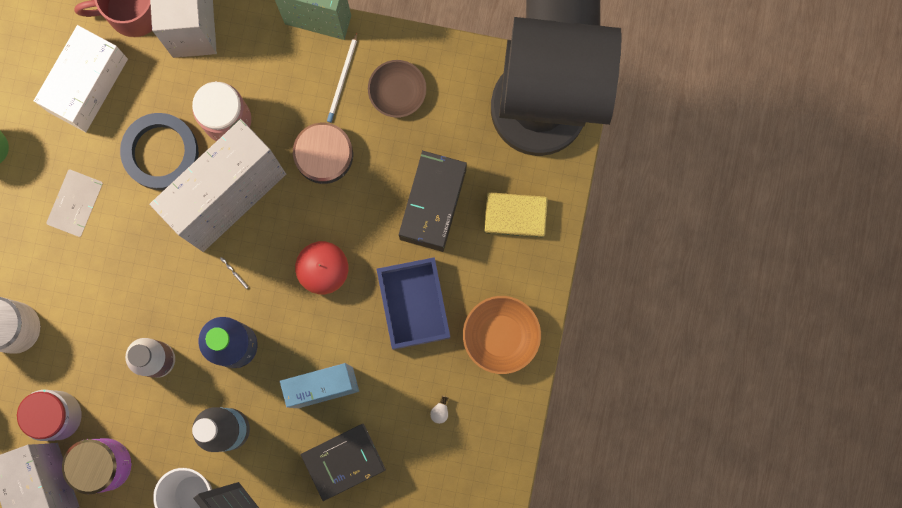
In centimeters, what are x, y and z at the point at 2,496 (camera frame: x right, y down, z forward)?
(-59.0, 31.9, 210.2)

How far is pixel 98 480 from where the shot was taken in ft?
7.08

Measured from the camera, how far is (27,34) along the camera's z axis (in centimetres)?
233.2

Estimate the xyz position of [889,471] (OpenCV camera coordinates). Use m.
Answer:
(0.874, 0.433, 3.182)

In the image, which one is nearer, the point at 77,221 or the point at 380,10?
the point at 77,221

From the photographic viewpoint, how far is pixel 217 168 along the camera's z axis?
2097 mm

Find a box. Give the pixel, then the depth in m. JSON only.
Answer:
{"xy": [81, 78], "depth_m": 2.241}

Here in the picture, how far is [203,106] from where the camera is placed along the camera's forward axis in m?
2.21

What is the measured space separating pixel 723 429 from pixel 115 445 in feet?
4.61

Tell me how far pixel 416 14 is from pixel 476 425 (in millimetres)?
1248

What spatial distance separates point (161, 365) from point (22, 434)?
9.83 inches

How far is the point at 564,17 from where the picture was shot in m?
1.71

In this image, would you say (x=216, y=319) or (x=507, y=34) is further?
(x=507, y=34)

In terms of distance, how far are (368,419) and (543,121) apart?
1.634 ft

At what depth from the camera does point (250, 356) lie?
7.366ft

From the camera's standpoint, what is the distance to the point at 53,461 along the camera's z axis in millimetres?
2208

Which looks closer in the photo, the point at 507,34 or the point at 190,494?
the point at 190,494

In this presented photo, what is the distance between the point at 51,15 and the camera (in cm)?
233.5
